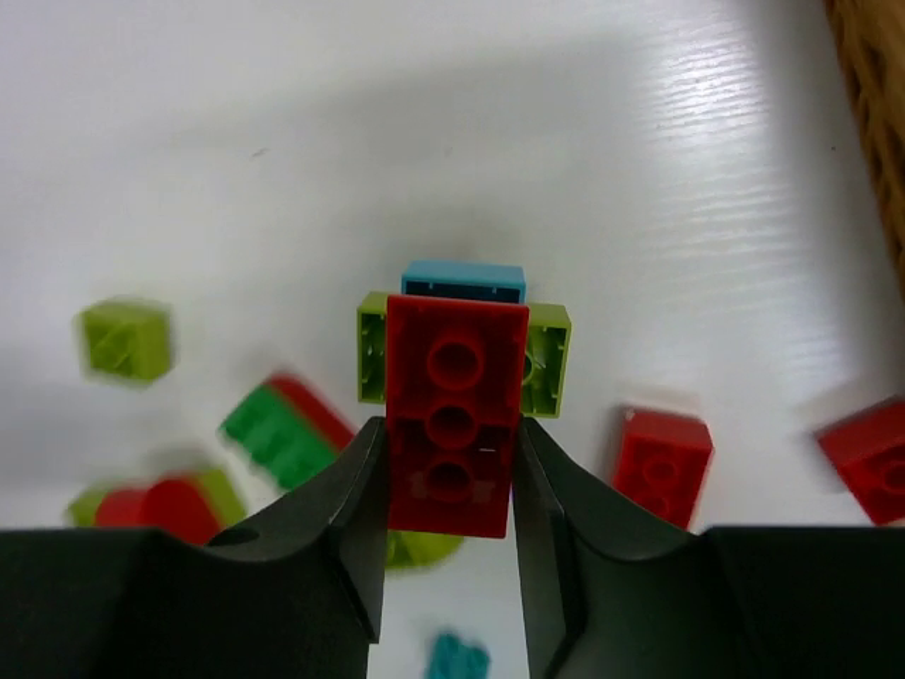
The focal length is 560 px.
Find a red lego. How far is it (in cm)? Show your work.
Pixel: (454, 350)
Endpoints: (386, 410), (517, 421)
Apparent size = sqrt((517 - 386)^2 + (421 - 410)^2) = 131 px
True size: about 3.0 cm
Depth = focal length * true size / apparent size = 560 * 3.0 / 131 = 12.8 cm
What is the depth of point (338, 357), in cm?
24.8
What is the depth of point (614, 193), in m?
0.197
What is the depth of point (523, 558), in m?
0.122
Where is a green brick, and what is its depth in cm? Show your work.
Pixel: (127, 343)
Endpoints: (125, 299), (125, 378)
Apparent size = 378 - 299 = 79 px
True size: about 3.8 cm
Depth = focal length * true size / apparent size = 560 * 3.8 / 79 = 26.9 cm
